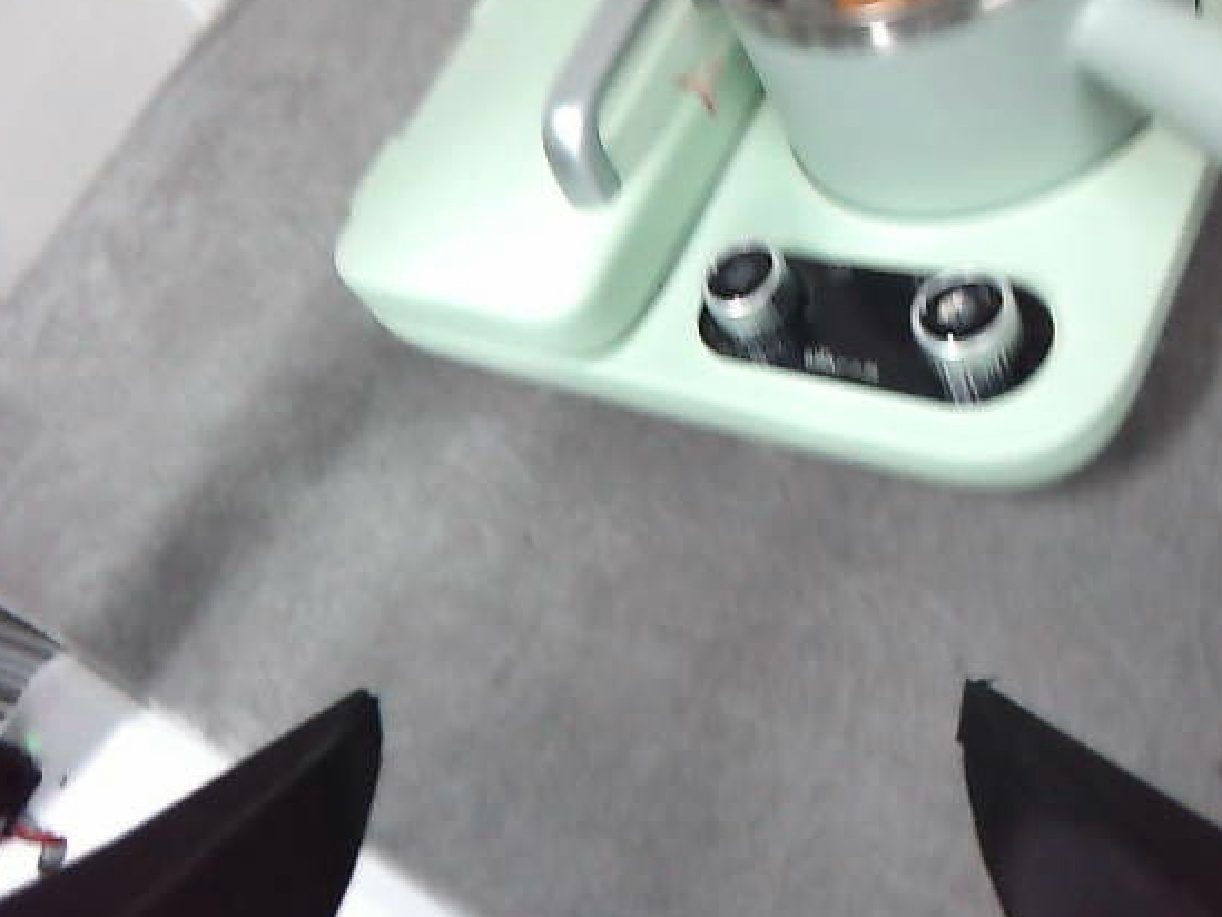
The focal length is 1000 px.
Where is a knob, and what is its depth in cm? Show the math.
Pixel: (967, 321)
Edges: (968, 272), (968, 401)
Size in the image = 401 − 272 = 129 px
Actual size ≈ 4.2 cm
Distance = focal length × actual size ÷ size in the image = 1000 × 4.2 ÷ 129 = 32.6 cm
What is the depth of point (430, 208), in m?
0.450
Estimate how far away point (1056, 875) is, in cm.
9.6
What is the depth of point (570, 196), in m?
0.400
